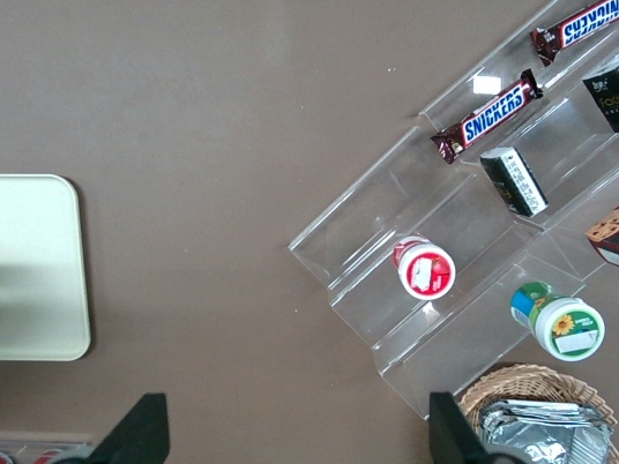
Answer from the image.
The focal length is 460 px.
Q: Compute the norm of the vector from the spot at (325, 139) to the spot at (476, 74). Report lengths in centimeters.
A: Around 20.0 cm, point to point.
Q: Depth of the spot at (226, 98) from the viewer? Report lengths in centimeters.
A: 58.2 cm from the camera.
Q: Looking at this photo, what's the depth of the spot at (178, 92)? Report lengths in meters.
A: Approximately 0.584 m.
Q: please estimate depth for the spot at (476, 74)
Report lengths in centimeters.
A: Somewhere near 55.6 cm.
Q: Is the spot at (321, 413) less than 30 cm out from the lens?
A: No.
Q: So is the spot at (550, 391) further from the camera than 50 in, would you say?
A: No.
